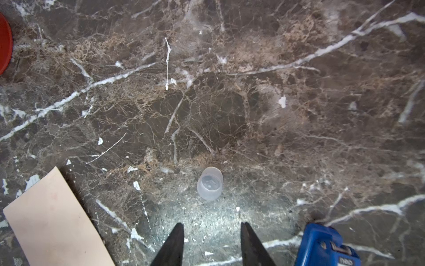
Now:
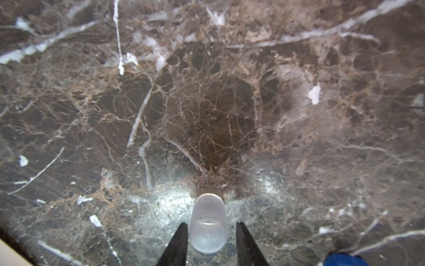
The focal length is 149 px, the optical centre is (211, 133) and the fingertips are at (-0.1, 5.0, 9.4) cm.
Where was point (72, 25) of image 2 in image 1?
[143, 64]
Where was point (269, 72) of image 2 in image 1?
[253, 88]
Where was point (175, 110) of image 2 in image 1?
[196, 110]
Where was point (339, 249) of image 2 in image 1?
[314, 220]
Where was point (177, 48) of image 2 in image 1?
[199, 75]
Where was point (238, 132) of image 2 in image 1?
[234, 124]
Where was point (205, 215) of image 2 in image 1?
[209, 183]
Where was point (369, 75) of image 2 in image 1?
[316, 90]
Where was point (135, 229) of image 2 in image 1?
[162, 193]
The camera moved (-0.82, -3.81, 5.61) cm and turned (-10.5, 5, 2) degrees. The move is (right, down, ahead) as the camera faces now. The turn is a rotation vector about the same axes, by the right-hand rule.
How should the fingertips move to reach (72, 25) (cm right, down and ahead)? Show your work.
In image 1: (143, 64)
Lens distortion: small
With the camera's turn undone = (143, 64) rotated by (10.5, -5, -2) degrees = (114, 26)
Disparity in x = 114 − 72 = 42 px
Pixels from centre = 114 − 211 = -97 px
Depth = (focal length × move right − pixels from centre × move ahead) / disparity = (149 × (-0.82) − (-97) × 5.61) / 42 = (-122.18 − (-544.17)) / 42 = 421.99 / 42 = 10.0 cm
Right of the camera ≈ -9.3 cm
Down from the camera ≈ -6.8 cm
Offset = (right, down, depth) − fingertips = (-9.3, -6.8, 10.0) − (-0.1, 5.0, 9.4) = (-9.2, -11.8, 0.6) cm
If I closed now, would that point be between the fingertips? no
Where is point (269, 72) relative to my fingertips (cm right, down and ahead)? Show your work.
In image 1: (253, 88)
Lens distortion: small
With the camera's turn undone = (253, 88) rotated by (10.5, -5, -2) degrees = (240, 56)
Disparity in x = 240 − 269 = -29 px
Pixels from centre = 240 − 211 = 29 px
Depth = (focal length × move right − pixels from centre × move ahead) / disparity = (149 × (-0.82) − 29 × 5.61) / (-29) = (-122.18 − 162.69) / (-29) = -284.87 / (-29) = 9.8 cm
Right of the camera ≈ 3.8 cm
Down from the camera ≈ -3.7 cm
Offset = (right, down, depth) − fingertips = (3.8, -3.7, 9.8) − (-0.1, 5.0, 9.4) = (3.9, -8.7, 0.4) cm
If I closed now, would that point be between the fingertips? no
